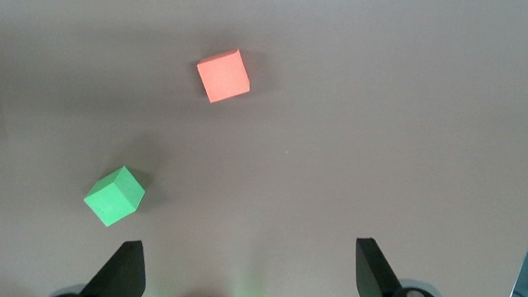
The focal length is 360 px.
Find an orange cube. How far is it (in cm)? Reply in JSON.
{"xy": [223, 73], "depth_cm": 52.9}
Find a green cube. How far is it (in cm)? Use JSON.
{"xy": [116, 196], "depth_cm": 57.7}
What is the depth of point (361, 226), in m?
0.70
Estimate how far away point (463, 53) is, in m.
0.60
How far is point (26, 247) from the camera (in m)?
0.66
